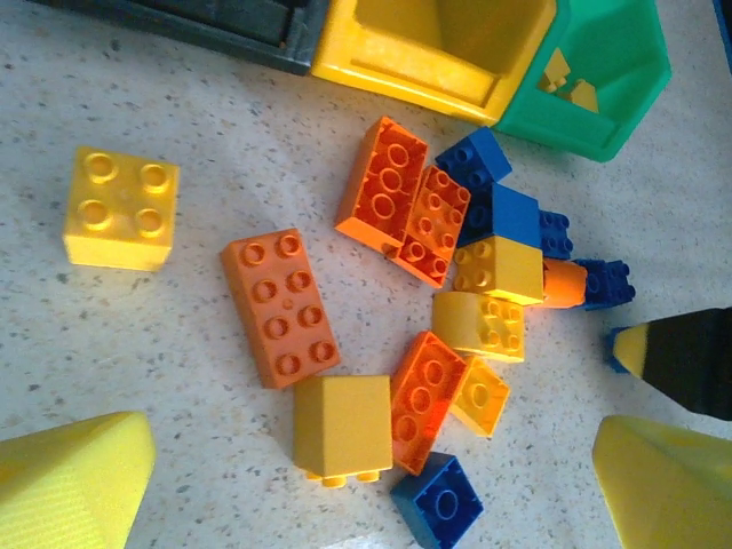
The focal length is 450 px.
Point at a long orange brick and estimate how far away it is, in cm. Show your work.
Position in the image: (279, 307)
Opposite edges: (256, 235), (304, 376)
Span in pixels = √((304 − 256)² + (376 − 235)²) = 149 px
Actual span ≈ 6.2 cm
Depth = focal length × actual span ÷ span in pixels = 450 × 6.2 ÷ 149 = 18.7 cm
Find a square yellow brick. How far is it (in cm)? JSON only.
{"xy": [121, 208], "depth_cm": 14.5}
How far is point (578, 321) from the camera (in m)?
0.317
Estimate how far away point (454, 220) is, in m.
0.249
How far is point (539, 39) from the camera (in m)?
0.239
